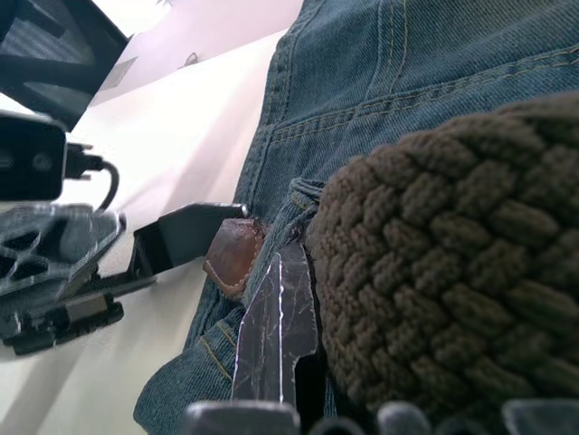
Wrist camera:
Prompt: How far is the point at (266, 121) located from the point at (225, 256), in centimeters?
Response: The distance is about 8.5 cm.

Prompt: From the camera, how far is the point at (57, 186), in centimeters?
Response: Looks like 17.8 cm.

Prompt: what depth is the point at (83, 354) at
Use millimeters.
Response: Roughly 214 mm.

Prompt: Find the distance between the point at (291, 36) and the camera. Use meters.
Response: Roughly 0.215 m.

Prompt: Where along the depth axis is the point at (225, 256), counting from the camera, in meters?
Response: Roughly 0.156 m from the viewpoint.

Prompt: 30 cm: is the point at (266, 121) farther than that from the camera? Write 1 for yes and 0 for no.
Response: 0

